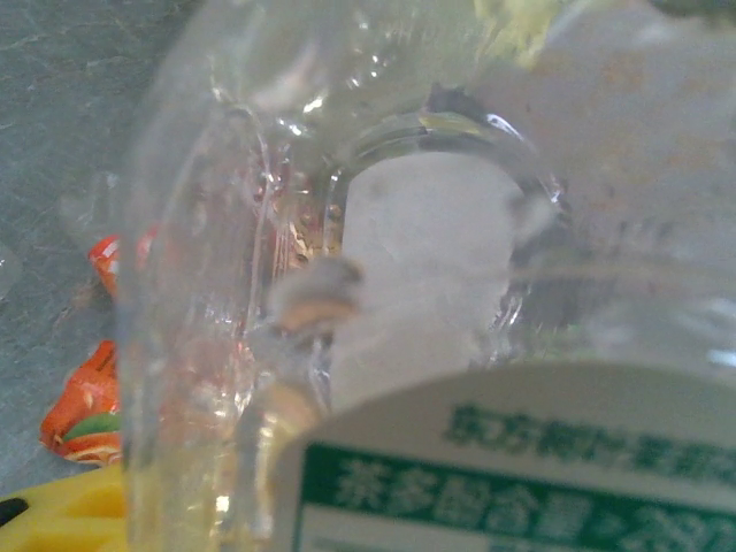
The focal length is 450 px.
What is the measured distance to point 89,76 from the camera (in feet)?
1.220

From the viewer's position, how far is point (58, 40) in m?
0.372

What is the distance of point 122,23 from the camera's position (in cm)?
41.1

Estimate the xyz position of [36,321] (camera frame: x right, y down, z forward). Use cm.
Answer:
(-20.6, 2.8, 28.2)

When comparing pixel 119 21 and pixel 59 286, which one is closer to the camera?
pixel 59 286

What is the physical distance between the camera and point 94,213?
0.910ft

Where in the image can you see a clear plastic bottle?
(381, 288)

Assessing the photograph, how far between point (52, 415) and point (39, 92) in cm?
26.2

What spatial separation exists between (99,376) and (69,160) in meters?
0.192

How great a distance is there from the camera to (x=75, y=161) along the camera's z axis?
13.25 inches

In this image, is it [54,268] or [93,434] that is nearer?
[93,434]

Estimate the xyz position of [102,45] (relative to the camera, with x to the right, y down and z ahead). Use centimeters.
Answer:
(-22.7, -20.2, 39.1)

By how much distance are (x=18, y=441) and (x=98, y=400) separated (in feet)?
0.241

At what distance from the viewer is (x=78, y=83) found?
36.5cm

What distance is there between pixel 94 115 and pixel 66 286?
15.1 centimetres

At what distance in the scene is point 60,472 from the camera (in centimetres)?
25.7

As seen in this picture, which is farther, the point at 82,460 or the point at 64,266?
the point at 64,266

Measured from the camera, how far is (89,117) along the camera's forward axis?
357 mm
